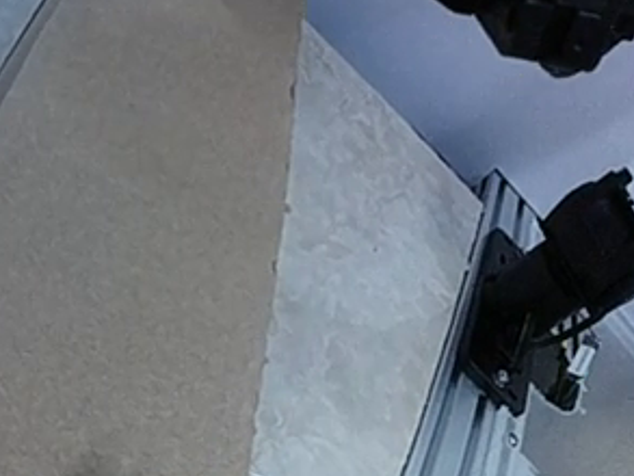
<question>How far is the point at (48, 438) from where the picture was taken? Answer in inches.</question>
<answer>4 inches</answer>
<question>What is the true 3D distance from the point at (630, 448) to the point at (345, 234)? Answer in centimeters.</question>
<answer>37 centimeters</answer>
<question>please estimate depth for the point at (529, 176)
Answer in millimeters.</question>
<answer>787 millimeters</answer>
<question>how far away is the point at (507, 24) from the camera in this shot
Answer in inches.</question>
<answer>8 inches</answer>
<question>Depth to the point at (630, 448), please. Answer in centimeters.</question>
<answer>66 centimeters</answer>
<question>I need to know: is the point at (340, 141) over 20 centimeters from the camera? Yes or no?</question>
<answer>Yes</answer>
